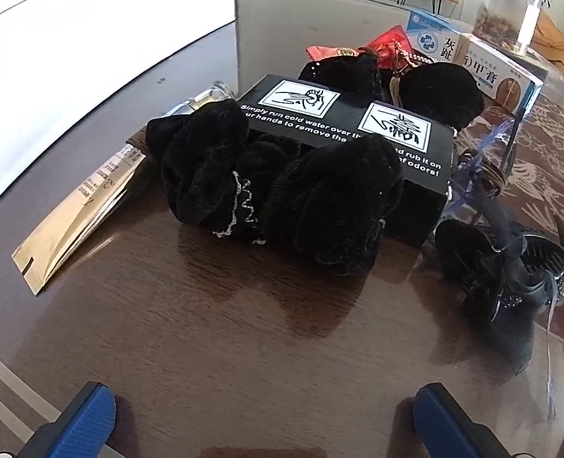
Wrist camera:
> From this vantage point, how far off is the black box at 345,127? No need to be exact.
The black box at 345,127 has a depth from the camera of 15 centimeters.
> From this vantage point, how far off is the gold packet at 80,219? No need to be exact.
The gold packet at 80,219 has a depth from the camera of 14 centimeters.
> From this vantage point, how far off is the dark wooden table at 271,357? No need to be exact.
The dark wooden table at 271,357 has a depth from the camera of 12 centimeters.
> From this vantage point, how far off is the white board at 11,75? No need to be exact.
The white board at 11,75 has a depth from the camera of 14 centimeters.
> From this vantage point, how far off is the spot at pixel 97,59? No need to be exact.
The spot at pixel 97,59 has a depth from the camera of 20 centimeters.
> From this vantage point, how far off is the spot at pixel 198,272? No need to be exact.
The spot at pixel 198,272 has a depth from the camera of 14 centimeters.
